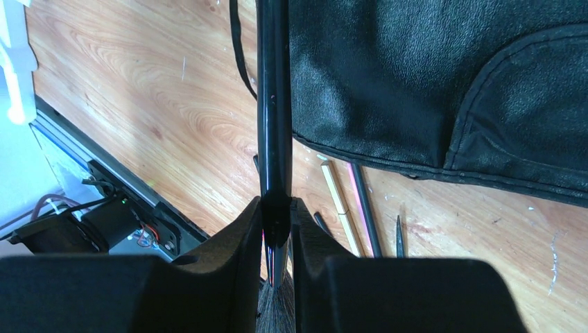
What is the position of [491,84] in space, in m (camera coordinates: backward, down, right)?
(-0.123, -0.033, 0.083)

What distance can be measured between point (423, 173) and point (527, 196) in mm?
48

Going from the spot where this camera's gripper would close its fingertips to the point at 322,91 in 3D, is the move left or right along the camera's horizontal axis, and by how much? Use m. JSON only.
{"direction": "right", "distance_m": 0.023}

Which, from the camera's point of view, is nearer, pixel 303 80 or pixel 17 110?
pixel 303 80

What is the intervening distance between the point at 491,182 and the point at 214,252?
0.13m

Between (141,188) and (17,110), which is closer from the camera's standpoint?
(141,188)

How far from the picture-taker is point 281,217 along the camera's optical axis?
0.13 meters

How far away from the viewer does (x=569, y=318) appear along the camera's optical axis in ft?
0.54

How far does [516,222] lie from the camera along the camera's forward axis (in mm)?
152

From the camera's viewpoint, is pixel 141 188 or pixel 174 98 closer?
pixel 174 98

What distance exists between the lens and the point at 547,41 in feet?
0.35

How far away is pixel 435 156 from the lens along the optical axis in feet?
0.49

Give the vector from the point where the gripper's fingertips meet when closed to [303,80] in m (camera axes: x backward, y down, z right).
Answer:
(-0.020, -0.068, 0.013)

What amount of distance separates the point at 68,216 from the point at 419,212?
1.444 ft

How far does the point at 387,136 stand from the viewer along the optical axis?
158mm

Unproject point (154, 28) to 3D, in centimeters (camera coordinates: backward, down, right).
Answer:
(-23.1, -10.7, -10.7)

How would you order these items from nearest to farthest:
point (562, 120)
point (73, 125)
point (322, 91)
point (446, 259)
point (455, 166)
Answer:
point (446, 259) → point (562, 120) → point (455, 166) → point (322, 91) → point (73, 125)

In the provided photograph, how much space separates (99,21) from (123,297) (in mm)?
318

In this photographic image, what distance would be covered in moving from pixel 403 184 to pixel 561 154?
75 millimetres

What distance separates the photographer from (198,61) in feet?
0.73

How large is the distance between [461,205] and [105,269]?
0.17 metres

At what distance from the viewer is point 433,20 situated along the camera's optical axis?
12.5 cm

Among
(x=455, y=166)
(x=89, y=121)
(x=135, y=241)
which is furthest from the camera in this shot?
(x=135, y=241)

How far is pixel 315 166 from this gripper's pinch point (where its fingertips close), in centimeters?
6.9

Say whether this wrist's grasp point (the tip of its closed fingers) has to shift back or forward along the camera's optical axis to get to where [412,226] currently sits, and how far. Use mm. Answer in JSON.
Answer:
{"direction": "forward", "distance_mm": 42}

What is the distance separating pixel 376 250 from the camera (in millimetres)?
210

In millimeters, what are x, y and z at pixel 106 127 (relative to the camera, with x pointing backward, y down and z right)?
(-382, -47, -238)
